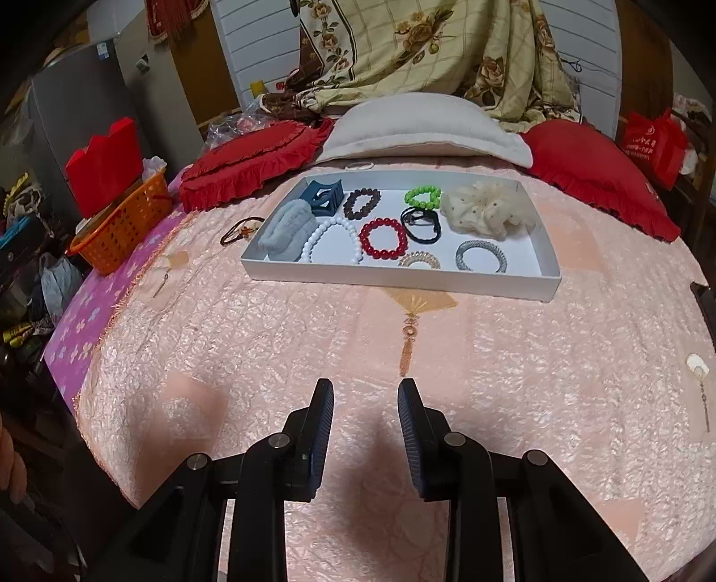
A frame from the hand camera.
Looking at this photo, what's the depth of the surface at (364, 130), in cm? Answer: Somewhere near 42.0 centimeters.
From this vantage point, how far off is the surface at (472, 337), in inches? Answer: Roughly 8.7 inches from the viewpoint.
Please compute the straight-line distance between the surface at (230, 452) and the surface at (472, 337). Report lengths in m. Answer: Around 0.225 meters.
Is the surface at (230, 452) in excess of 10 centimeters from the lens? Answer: yes
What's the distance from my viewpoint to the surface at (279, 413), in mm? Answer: Around 206 millimeters.
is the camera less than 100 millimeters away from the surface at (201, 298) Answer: no
